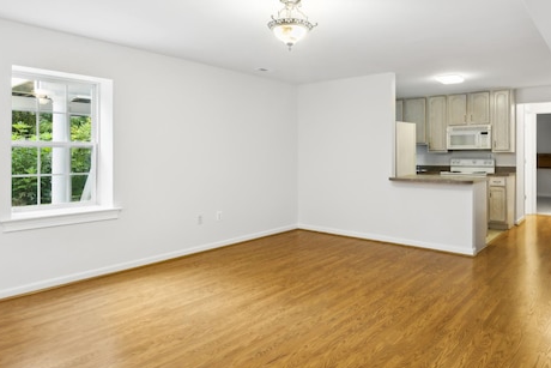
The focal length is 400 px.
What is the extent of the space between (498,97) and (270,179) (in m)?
4.17

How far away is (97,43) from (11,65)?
818 millimetres

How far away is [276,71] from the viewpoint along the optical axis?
5.54m

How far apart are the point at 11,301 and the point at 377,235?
4.32m

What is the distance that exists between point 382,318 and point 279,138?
12.4 ft

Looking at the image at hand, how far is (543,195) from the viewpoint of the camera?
1060cm

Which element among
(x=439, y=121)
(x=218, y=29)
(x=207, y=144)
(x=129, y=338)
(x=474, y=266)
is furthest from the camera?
(x=439, y=121)

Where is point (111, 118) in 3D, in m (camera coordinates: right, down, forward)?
(-1.72, -0.71, 4.35)

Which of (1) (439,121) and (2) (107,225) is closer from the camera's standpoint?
(2) (107,225)

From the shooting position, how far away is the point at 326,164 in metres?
6.32

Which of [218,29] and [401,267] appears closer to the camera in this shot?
[218,29]

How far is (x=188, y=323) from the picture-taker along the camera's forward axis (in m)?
3.14

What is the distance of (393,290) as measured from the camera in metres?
3.69

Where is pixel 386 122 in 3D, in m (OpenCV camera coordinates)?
(1.60, -0.88, 5.58)

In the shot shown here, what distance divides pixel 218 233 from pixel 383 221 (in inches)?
92.6

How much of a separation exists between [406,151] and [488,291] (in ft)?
9.60

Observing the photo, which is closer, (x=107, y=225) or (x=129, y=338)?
(x=129, y=338)

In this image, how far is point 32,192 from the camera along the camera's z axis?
13.3 feet

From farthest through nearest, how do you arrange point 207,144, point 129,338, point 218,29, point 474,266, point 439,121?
point 439,121, point 207,144, point 474,266, point 218,29, point 129,338

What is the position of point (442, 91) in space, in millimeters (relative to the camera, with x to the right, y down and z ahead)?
(3024, -1669, 6896)

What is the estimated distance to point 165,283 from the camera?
409 centimetres

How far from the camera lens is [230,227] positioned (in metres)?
5.68

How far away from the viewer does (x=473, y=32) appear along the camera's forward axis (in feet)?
11.5
